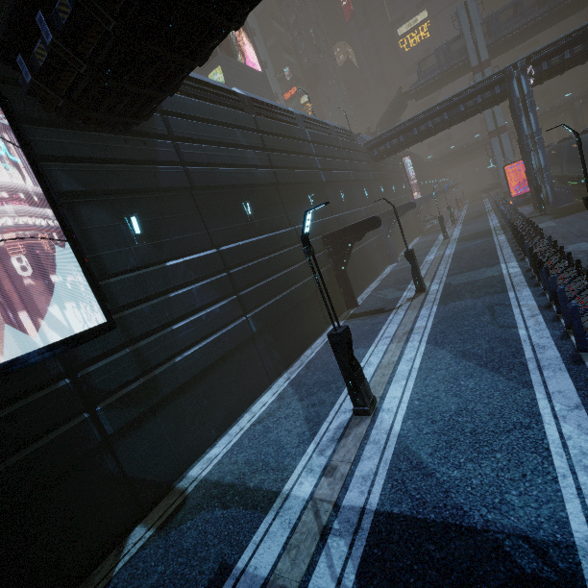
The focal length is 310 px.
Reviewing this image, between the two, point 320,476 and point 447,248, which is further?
point 447,248

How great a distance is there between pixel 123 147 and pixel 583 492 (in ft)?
43.1

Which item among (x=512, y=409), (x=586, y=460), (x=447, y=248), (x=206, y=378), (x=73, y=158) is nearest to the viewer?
(x=586, y=460)

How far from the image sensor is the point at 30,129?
7.61 metres

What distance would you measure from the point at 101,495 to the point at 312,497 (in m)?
5.03

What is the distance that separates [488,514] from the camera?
15.6 feet

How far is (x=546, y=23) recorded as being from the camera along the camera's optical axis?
4092cm

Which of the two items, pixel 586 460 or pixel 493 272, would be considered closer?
pixel 586 460

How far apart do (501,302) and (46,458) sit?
14894 mm

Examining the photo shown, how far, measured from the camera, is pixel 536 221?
23.9 meters

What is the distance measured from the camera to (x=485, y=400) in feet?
23.7

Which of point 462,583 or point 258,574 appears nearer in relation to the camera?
point 462,583

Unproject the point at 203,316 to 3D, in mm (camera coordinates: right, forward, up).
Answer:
(-3084, 10482, -772)

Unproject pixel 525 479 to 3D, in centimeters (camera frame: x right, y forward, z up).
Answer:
(387, 507, -311)

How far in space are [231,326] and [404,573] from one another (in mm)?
8549

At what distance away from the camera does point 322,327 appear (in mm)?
17076

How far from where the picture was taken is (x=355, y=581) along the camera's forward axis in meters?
4.56

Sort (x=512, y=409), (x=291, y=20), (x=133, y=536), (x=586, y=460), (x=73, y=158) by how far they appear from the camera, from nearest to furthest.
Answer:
1. (x=586, y=460)
2. (x=512, y=409)
3. (x=133, y=536)
4. (x=73, y=158)
5. (x=291, y=20)

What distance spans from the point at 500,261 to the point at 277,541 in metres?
17.9

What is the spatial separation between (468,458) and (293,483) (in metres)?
3.72

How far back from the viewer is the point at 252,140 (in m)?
15.3

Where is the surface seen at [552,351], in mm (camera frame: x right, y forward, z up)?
(6822, 8028, -1507)

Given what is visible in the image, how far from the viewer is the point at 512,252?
1824cm
